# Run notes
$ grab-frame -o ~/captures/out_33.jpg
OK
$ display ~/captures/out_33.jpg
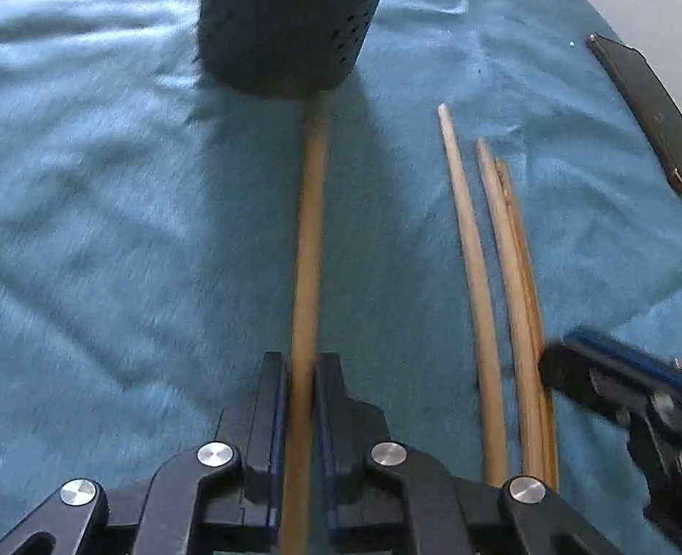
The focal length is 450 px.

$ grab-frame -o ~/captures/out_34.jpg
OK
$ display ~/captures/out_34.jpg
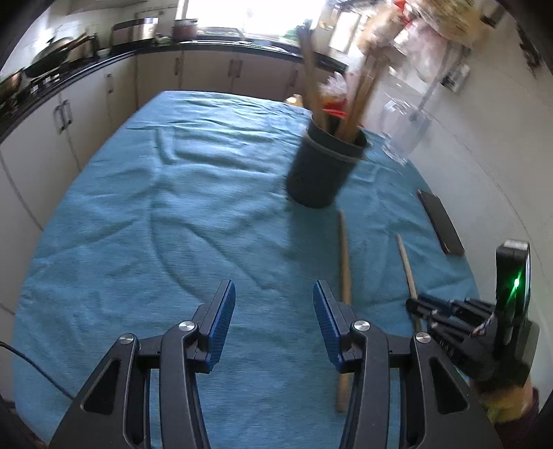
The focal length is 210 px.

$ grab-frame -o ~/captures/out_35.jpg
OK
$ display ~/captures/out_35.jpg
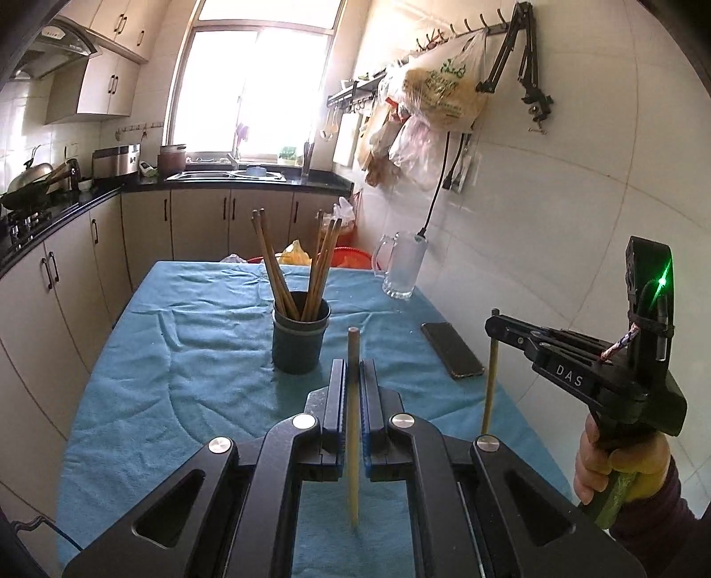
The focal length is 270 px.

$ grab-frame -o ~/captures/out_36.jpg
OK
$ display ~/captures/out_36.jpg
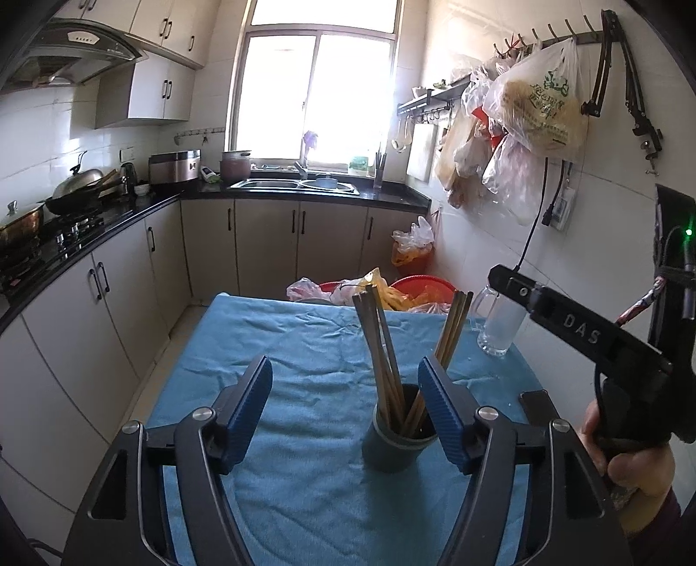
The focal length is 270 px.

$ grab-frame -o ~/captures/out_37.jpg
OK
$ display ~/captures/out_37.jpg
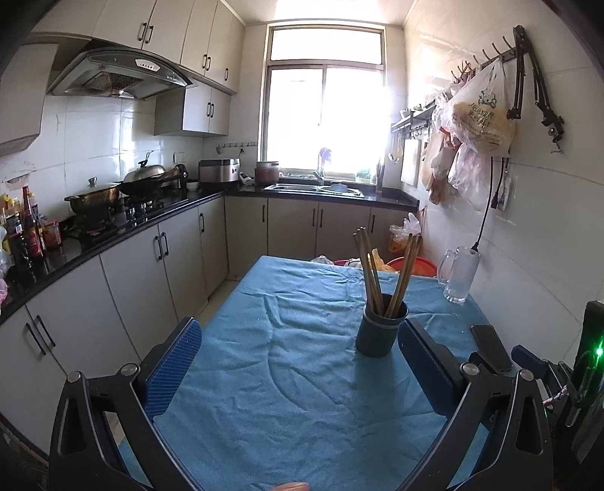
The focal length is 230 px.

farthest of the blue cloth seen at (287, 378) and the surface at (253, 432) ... the blue cloth seen at (287, 378)
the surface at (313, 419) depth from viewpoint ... 0.275 meters
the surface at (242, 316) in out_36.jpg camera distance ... 0.518 meters
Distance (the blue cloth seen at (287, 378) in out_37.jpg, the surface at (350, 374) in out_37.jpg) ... 0.110 meters
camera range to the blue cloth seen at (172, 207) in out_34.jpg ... 0.214 meters
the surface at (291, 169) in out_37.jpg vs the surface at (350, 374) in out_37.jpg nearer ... the surface at (350, 374) in out_37.jpg
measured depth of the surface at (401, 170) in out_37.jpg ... 1.825 meters
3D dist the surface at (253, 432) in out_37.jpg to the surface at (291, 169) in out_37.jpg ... 2.198 meters
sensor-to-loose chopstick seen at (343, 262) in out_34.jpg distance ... 0.229 meters
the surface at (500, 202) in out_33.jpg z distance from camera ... 0.180 meters
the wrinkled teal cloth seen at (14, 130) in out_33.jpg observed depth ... 0.135 meters
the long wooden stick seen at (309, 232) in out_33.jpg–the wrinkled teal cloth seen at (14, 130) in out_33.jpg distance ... 0.126 meters
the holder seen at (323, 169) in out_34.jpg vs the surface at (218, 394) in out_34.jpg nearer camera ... the surface at (218, 394) in out_34.jpg
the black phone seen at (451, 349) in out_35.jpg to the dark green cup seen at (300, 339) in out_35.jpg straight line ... 0.316 meters
